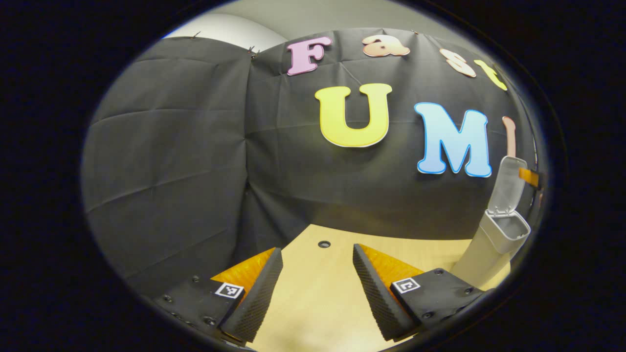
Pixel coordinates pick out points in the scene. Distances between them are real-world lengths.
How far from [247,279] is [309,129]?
76.0cm

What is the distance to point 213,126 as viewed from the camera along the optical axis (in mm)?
720

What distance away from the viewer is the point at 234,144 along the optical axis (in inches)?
34.53

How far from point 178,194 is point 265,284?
77.0 centimetres

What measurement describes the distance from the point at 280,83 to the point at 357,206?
905 millimetres

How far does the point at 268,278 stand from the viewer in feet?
0.32

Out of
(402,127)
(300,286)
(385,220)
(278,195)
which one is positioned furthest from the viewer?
(278,195)

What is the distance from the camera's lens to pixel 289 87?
754 millimetres

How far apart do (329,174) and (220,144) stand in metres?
0.65

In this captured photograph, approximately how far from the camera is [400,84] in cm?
51.2

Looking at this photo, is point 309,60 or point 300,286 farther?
point 309,60

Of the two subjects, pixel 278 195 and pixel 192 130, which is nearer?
pixel 192 130

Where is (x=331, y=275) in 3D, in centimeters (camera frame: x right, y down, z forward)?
(7.5, 41.7, 49.2)

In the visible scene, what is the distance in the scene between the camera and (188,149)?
594 millimetres

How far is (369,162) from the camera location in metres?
0.66

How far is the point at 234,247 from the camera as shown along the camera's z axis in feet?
2.81

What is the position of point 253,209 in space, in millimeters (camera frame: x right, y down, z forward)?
(-404, 236, 1000)

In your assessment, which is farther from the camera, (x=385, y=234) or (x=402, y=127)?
(x=385, y=234)

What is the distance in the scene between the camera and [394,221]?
66.3 centimetres

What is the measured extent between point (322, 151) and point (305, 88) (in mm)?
414

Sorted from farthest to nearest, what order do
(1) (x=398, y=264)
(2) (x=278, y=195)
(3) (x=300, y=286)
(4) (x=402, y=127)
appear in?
(2) (x=278, y=195)
(4) (x=402, y=127)
(3) (x=300, y=286)
(1) (x=398, y=264)

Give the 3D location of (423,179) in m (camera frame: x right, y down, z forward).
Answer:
(0.490, 0.000, 0.563)

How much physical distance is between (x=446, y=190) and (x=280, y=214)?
927 millimetres
